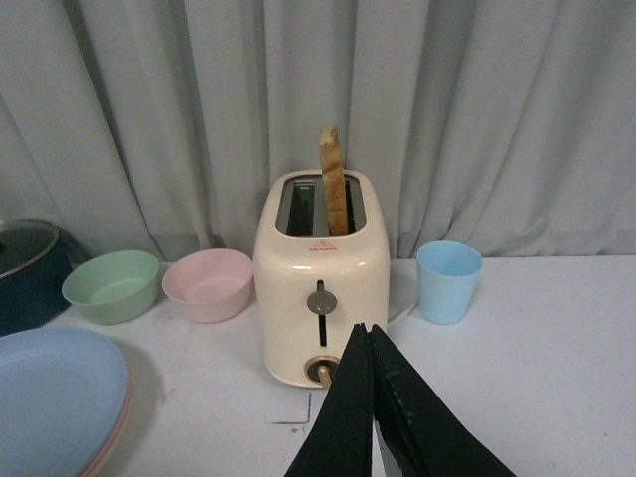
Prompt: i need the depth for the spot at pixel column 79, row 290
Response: 53.2 cm

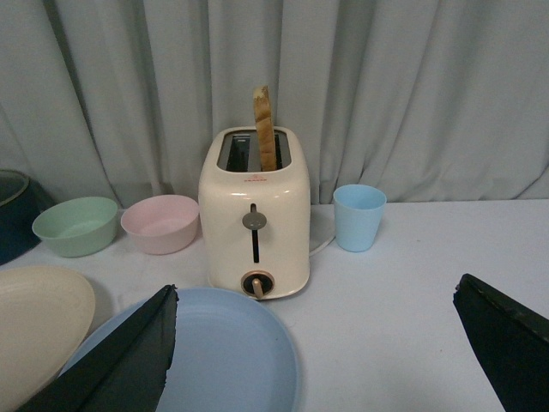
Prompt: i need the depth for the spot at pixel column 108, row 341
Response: 7.8 cm

